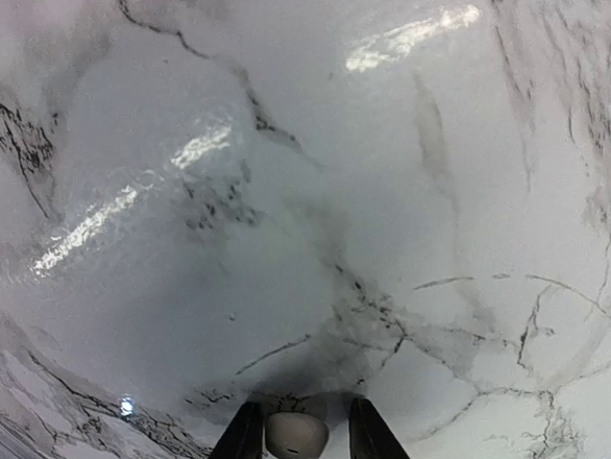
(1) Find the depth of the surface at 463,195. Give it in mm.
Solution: Roughly 67 mm from the viewpoint.
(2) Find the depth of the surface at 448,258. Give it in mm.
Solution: Roughly 72 mm from the viewpoint.
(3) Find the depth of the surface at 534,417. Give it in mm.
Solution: Roughly 105 mm from the viewpoint.
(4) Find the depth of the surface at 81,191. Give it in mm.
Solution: Roughly 63 mm from the viewpoint.
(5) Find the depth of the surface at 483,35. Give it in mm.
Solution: Roughly 54 mm from the viewpoint.
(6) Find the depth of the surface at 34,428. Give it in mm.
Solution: Roughly 100 mm from the viewpoint.
